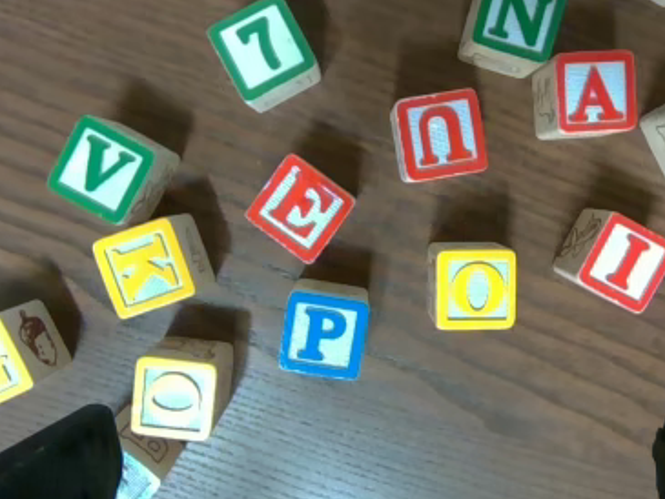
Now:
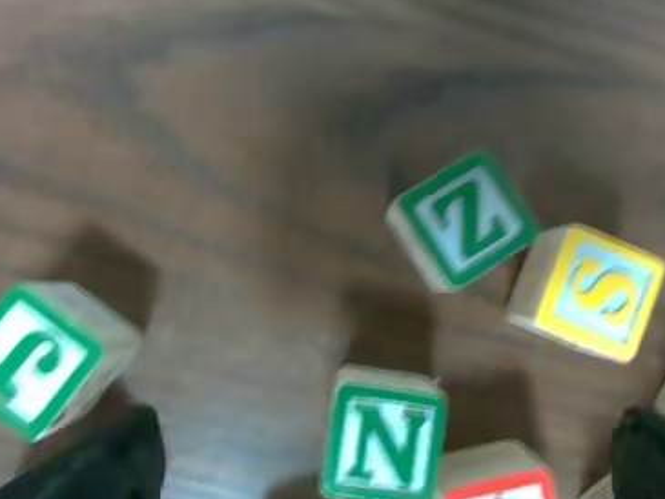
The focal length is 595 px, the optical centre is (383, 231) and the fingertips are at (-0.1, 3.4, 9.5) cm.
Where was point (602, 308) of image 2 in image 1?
out of view
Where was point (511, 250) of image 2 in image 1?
out of view
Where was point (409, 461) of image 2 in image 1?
[534, 28]
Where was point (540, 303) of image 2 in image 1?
out of view
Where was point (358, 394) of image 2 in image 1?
out of view
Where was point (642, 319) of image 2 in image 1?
out of view
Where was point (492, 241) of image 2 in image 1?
out of view
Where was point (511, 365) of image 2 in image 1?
[606, 6]
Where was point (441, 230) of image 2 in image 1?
out of view
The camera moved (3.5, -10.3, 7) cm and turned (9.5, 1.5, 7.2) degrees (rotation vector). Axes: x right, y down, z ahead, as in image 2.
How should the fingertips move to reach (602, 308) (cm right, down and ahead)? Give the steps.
Same point in image 1: out of view, so can't triangulate
Depth ≈ 16.2 cm
Right of the camera = (x − centre x) × depth ÷ focal length = (602 − 383) × 16.2 ÷ 595 = 6.0 cm
Down from the camera = (y − centre y) × depth ÷ focal length = (308 − 231) × 16.2 ÷ 595 = 2.1 cm
Offset = (right, down, depth) − fingertips = (6.0, 2.1, 16.2) − (-0.1, 3.4, 9.5) = (6.1, -1.3, 6.7) cm
Between the fingers? no
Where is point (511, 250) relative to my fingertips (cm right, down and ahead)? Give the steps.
Same point in image 1: out of view, so can't triangulate
Depth ≈ 16.1 cm
Right of the camera = (x − centre x) × depth ÷ focal length = (511 − 383) × 16.1 ÷ 595 = 3.5 cm
Down from the camera = (y − centre y) × depth ÷ focal length = (250 − 231) × 16.1 ÷ 595 = 0.5 cm
Offset = (right, down, depth) − fingertips = (3.5, 0.5, 16.1) − (-0.1, 3.4, 9.5) = (3.6, -2.9, 6.6) cm
Between the fingers? no
